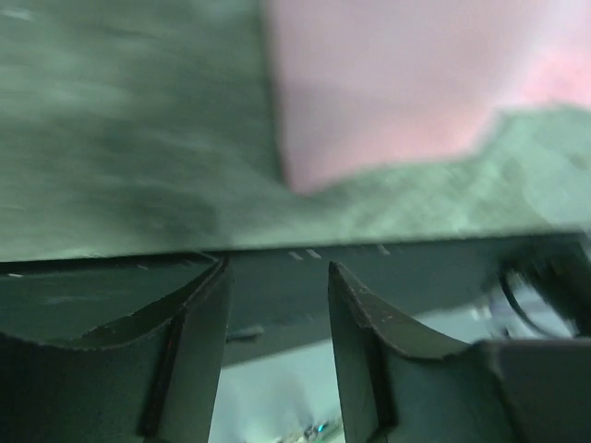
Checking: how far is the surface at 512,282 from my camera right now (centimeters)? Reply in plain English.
The surface at 512,282 sits about 38.2 cm away.
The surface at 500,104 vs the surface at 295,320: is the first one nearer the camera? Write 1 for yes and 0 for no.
1
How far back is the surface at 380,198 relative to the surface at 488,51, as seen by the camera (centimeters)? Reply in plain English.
4.7 cm, approximately.
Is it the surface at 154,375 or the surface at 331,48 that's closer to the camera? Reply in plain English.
It's the surface at 154,375.
